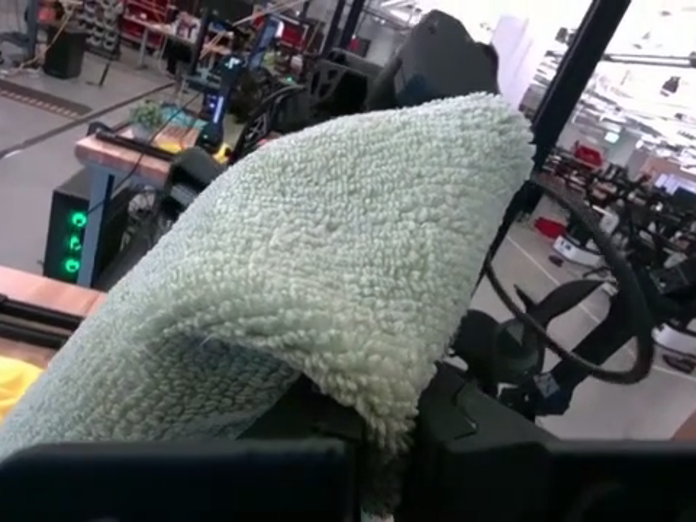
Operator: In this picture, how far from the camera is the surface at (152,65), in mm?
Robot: 5282 mm
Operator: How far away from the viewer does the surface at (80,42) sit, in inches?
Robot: 181.6 in
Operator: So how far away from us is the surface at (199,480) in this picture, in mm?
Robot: 34 mm
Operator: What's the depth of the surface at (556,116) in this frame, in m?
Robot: 0.655 m
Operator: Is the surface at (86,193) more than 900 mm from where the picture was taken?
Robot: Yes
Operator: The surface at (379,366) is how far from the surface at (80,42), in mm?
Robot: 5737 mm
